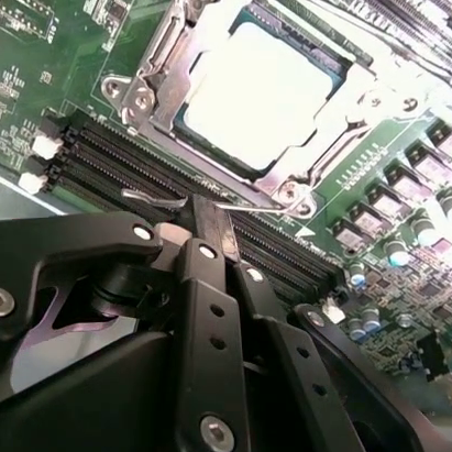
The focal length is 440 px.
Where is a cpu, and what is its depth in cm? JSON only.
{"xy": [258, 92], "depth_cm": 15.5}
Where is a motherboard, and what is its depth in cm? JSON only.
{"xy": [19, 43], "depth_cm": 16.8}
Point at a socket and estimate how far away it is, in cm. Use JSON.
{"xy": [149, 67], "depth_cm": 15.8}
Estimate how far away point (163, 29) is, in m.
0.15
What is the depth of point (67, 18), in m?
0.16
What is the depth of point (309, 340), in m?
0.10
